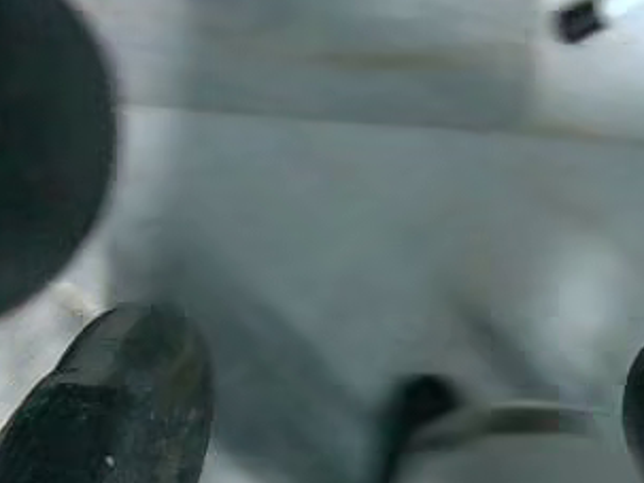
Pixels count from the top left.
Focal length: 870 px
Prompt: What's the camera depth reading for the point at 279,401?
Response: 63.1 cm.

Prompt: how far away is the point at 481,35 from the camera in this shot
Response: 66.4 cm.

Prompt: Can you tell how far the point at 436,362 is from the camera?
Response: 63.1 cm.

